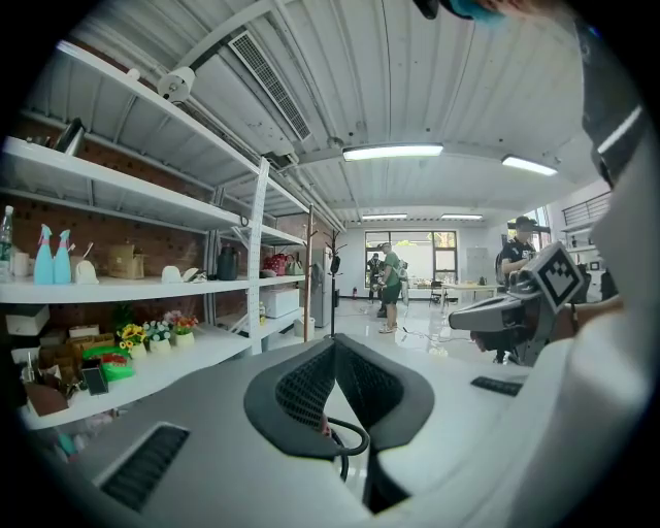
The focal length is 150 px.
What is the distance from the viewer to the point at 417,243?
17.070ft

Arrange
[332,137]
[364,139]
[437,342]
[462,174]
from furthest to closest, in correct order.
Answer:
[462,174]
[437,342]
[364,139]
[332,137]

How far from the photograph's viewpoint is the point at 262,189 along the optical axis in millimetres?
1066

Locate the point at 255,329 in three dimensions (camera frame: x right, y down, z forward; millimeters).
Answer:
(-570, 483, 1021)

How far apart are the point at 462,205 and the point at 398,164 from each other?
2.315 metres

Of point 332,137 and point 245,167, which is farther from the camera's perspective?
point 332,137

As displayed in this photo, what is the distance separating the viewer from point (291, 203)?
165.0cm

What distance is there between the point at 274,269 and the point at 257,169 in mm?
939

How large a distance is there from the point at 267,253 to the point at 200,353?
1.544 m

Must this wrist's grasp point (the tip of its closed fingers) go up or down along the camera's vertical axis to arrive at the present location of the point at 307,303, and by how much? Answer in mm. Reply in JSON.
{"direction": "down", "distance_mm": 310}

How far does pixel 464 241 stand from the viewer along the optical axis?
185.16 inches

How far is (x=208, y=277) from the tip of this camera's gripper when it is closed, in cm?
103.8

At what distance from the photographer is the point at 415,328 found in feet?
8.648

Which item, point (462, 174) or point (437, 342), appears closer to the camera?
point (437, 342)

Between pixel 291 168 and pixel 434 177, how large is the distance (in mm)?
2634

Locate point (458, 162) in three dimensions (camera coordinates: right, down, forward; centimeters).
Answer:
(209.7, -170.1, 190.8)

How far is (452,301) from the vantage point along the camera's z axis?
4604mm

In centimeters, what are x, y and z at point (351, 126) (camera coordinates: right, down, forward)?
(22.2, -170.1, 154.7)

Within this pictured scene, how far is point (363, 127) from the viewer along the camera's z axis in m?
1.551

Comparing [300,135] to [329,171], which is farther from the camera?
[329,171]

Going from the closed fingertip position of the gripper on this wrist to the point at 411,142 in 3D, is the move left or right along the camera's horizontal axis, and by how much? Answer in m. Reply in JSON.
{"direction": "right", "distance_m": 0.862}

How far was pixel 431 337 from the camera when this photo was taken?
217.6cm

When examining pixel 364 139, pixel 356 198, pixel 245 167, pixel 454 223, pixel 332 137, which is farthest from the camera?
pixel 454 223

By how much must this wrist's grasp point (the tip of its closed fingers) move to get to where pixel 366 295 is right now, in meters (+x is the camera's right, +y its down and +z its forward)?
(1.161, 1.059, 5.191)

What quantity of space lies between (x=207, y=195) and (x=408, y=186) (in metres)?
3.440

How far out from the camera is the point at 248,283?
975 mm

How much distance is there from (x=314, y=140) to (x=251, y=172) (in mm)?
1339
